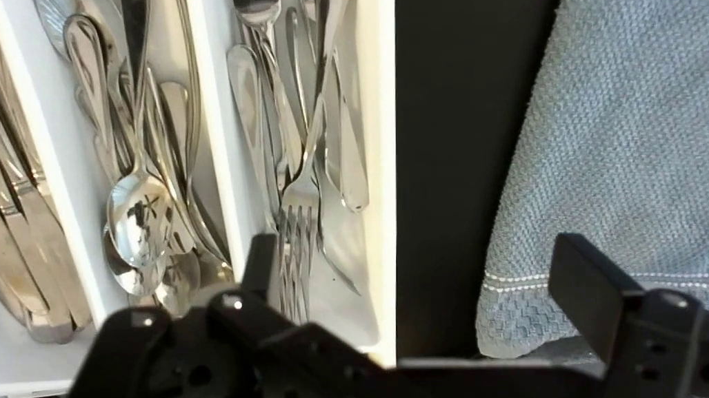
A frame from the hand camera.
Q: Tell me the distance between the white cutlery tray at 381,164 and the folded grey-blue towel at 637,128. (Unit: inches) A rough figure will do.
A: 7 inches
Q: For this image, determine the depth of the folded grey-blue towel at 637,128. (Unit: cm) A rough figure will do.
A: 34 centimeters
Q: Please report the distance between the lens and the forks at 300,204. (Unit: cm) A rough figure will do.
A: 33 centimeters
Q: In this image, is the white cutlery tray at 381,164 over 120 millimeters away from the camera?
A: yes
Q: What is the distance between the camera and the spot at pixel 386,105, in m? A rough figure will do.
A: 0.28 meters
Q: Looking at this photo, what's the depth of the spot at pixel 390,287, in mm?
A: 330 millimeters
